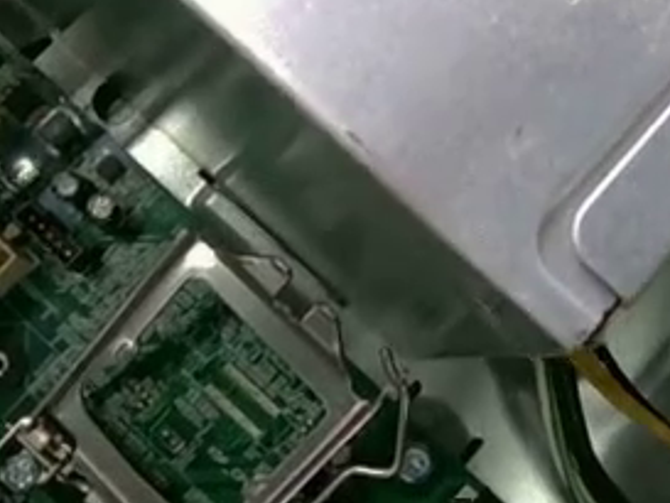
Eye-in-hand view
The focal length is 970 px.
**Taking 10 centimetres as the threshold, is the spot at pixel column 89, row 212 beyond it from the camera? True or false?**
true

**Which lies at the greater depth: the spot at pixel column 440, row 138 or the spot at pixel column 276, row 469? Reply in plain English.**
The spot at pixel column 276, row 469, by depth.

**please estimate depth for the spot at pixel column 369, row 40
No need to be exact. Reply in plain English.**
Around 7 centimetres.

